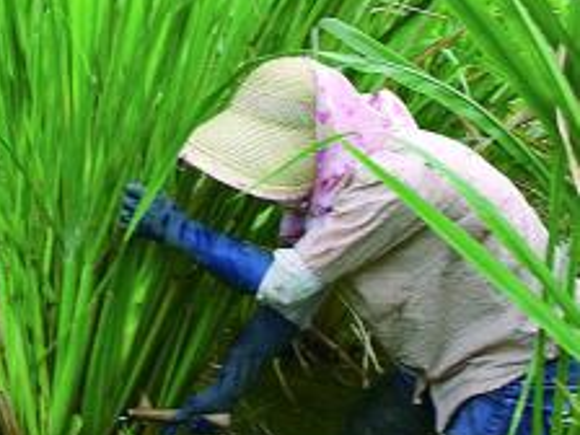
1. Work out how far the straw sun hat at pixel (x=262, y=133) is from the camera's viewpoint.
The straw sun hat at pixel (x=262, y=133) sits about 3.55 meters away.
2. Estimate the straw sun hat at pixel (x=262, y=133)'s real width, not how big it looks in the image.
It measures about 0.28 meters.
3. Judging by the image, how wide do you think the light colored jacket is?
My estimate is 0.50 meters.
